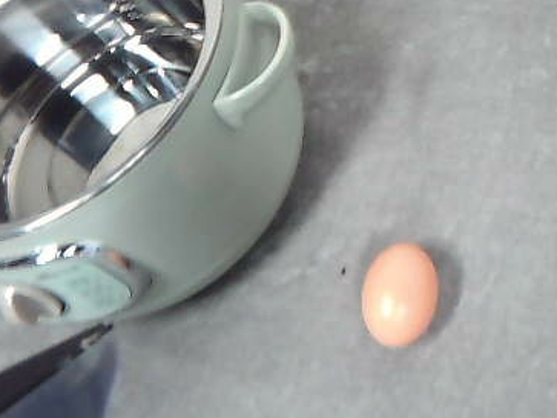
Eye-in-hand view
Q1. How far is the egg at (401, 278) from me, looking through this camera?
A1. 37.8 centimetres.

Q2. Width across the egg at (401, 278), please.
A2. 4.2 centimetres.

